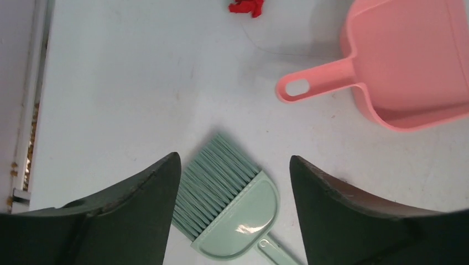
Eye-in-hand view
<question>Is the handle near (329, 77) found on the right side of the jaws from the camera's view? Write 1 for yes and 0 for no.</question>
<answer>1</answer>
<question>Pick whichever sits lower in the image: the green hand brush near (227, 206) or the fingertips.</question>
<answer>the green hand brush near (227, 206)</answer>
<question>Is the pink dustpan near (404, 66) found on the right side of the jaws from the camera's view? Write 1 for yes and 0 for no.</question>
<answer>1</answer>
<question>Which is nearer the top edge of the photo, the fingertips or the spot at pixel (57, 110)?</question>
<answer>the spot at pixel (57, 110)</answer>
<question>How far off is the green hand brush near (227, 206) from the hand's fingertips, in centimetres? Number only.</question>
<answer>13.7</answer>
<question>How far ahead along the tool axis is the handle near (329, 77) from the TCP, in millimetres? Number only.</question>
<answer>102</answer>
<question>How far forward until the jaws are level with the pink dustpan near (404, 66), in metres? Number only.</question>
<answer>0.125</answer>
